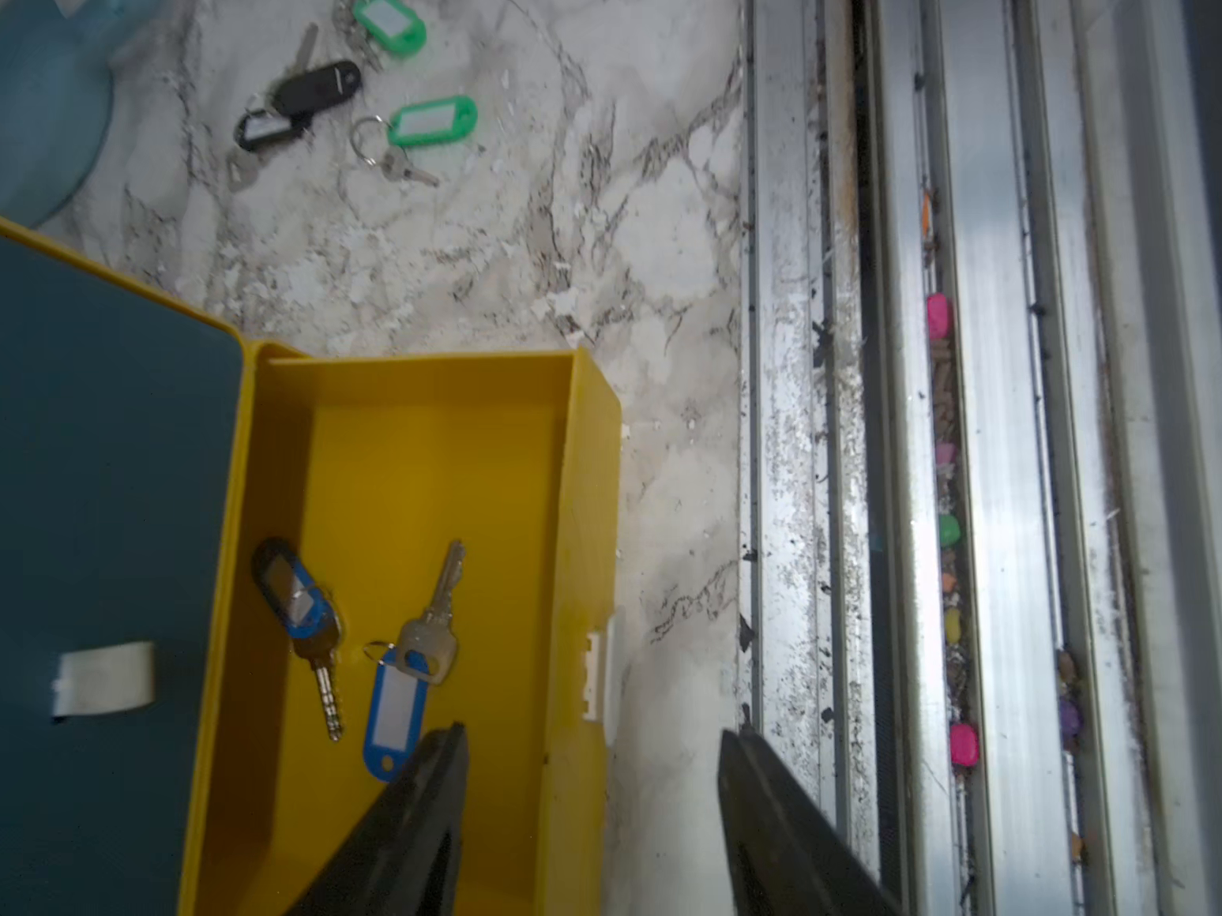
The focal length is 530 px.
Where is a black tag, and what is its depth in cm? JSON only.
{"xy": [313, 91], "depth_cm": 27.2}
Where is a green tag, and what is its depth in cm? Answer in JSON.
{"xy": [439, 121], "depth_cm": 25.3}
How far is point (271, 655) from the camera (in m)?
0.227
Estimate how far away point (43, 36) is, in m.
0.325
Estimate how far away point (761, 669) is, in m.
0.200
